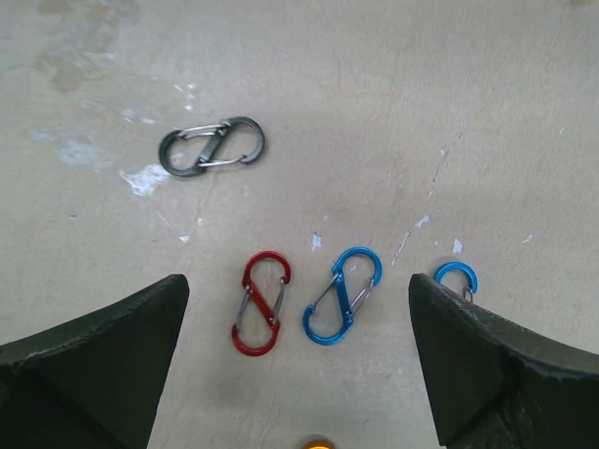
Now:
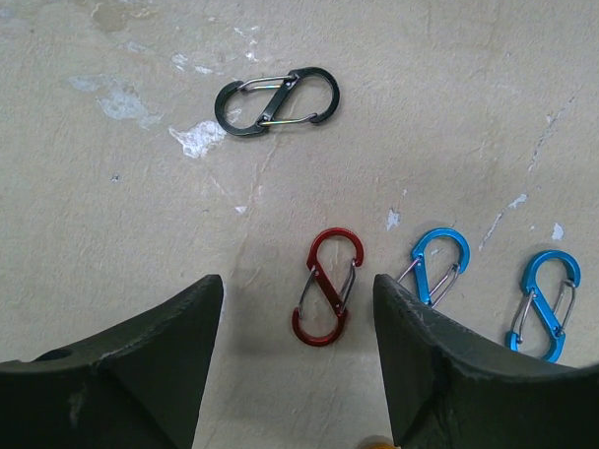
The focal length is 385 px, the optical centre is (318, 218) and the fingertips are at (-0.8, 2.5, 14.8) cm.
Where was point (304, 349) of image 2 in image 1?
[244, 359]
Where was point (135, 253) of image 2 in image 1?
[91, 282]
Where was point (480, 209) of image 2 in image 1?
[390, 229]
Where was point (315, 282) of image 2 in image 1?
[250, 300]
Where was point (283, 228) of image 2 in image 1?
[221, 254]
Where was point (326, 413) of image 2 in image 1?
[267, 416]
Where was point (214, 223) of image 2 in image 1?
[161, 251]
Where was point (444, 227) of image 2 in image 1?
[361, 247]
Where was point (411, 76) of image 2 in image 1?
[326, 120]
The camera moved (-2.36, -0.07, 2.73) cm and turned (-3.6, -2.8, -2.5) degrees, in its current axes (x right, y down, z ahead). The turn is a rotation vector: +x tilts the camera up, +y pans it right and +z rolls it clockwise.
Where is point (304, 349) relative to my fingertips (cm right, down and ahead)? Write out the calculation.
Match in image 1: (244, 359)
Lens distortion: small
With the camera's turn undone = (244, 359) rotated by (3.6, 2.8, 2.5) degrees = (259, 328)
Parallax in x = 259 - 304 = -45 px
Pixels from centre = 259 - 318 = -59 px
Depth = (focal length · move right - pixels from centre · move ahead) / parallax = (385 · (-2.36) - (-59) · 2.73) / (-45) = (-908.6 - (-161.07)) / (-45) = -747.53 / (-45) = 16.6 cm
Right of the camera = (x - centre x) · depth / focal length = (304 - 318) · 16.6 / 385 = -0.6 cm
Down from the camera = (y - centre y) · depth / focal length = (349 - 218) · 16.6 / 385 = 5.6 cm
From the fingertips = (right, down, depth) - fingertips = (-0.6, 5.6, 16.6) - (-0.8, 2.5, 14.8) = (0.2, 3.1, 1.8) cm
Between the fingers? no
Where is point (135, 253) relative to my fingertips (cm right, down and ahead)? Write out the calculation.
Match in image 1: (91, 282)
Lens distortion: small, but there's too little parallax to triangulate reliably
Estimated depth ≈ 16.4 cm
Right of the camera = (x - centre x) · depth / focal length = (135 - 318) · 16.4 / 385 = -7.8 cm
Down from the camera = (y - centre y) · depth / focal length = (253 - 218) · 16.4 / 385 = 1.5 cm
From the fingertips = (right, down, depth) - fingertips = (-7.8, 1.5, 16.4) - (-0.8, 2.5, 14.8) = (-7.0, -1.0, 1.6) cm
Between the fingers? no
